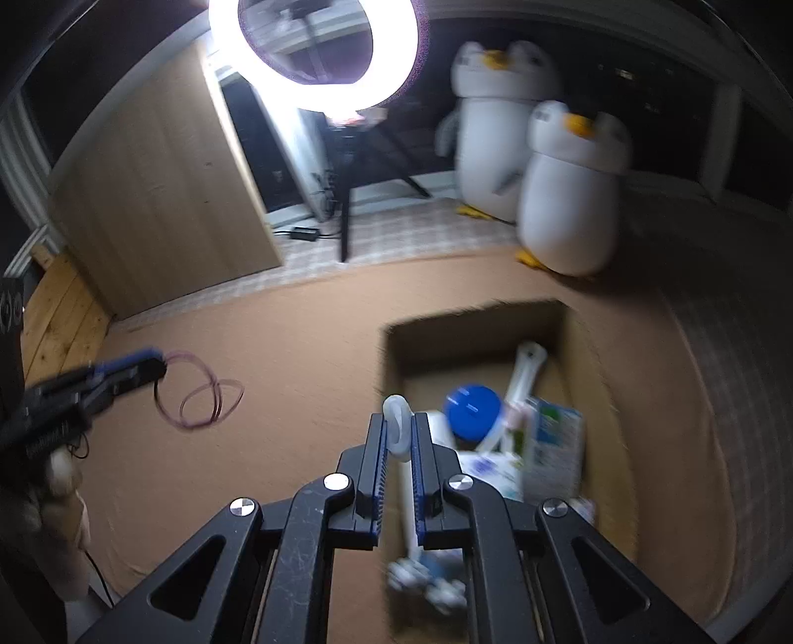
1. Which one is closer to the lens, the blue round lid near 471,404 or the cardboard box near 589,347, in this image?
The cardboard box
